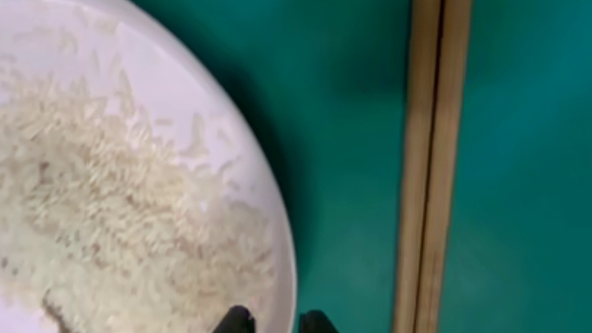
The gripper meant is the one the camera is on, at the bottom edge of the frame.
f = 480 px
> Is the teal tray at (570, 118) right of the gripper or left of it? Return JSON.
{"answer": "right"}
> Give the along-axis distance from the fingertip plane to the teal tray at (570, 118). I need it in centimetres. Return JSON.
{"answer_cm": 4.9}
